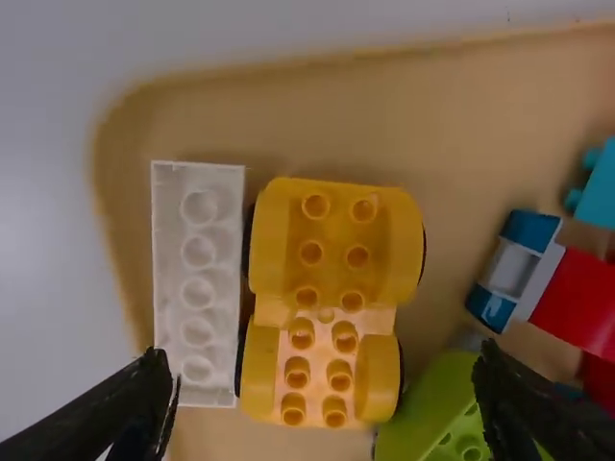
From this vantage point, how far off is the yellow wheeled block @ x=337, y=235?
Around 12.8 cm.
gripper aperture needed for the long white block @ x=199, y=279?
About 3.3 cm.
What distance is the long white block @ x=199, y=279 from the camera at?
It's 13.8 cm away.
